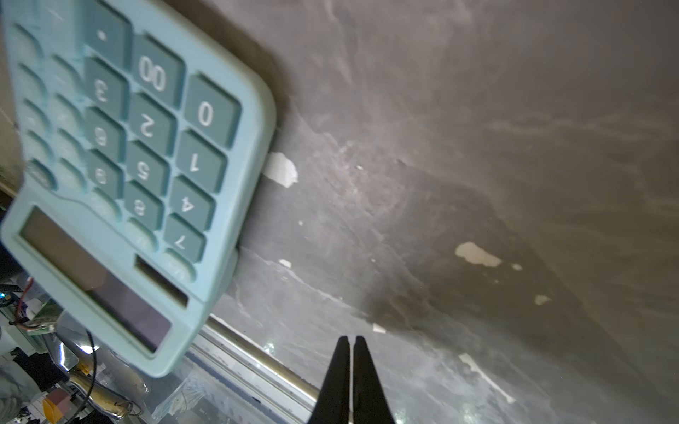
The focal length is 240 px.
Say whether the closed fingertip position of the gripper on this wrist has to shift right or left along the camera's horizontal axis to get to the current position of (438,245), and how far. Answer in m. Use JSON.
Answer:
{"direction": "right", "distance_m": 0.031}

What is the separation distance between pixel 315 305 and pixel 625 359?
11.1 centimetres

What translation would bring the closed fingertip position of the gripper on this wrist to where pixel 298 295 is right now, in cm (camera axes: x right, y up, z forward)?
(-2.5, 1.1, 2.7)

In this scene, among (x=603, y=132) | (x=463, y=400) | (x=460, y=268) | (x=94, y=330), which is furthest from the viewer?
(x=94, y=330)

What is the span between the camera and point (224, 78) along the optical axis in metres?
0.07

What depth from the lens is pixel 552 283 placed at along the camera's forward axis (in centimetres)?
7.1

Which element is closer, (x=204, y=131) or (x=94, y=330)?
(x=204, y=131)

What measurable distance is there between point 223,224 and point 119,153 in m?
0.05

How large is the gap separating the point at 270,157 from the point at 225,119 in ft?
0.07

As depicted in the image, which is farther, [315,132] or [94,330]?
[94,330]

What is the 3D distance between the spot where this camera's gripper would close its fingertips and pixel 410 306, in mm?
30

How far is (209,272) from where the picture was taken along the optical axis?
0.10 meters

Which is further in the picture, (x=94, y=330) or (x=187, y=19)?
(x=94, y=330)

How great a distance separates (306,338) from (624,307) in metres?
0.13

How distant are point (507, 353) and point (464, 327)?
0.055ft

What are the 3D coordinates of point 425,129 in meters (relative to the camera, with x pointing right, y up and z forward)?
(0.023, 0.022, 0.068)

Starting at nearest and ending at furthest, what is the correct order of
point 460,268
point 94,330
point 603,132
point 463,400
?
1. point 603,132
2. point 460,268
3. point 463,400
4. point 94,330

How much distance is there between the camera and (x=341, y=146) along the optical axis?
0.08 meters

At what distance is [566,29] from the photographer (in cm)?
5.0

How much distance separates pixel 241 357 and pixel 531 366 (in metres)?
0.18

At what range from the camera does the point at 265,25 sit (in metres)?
0.07

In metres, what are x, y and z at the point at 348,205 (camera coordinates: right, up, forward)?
(0.001, 0.003, 0.088)

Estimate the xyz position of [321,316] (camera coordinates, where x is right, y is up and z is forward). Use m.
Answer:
(-0.012, -0.049, 0.121)

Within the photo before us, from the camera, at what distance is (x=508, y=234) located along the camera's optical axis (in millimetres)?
71

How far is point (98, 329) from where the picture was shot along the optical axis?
129mm

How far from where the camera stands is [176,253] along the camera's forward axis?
0.11 metres

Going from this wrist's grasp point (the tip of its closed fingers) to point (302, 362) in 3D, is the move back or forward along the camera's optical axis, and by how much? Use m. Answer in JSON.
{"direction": "forward", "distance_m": 0.053}
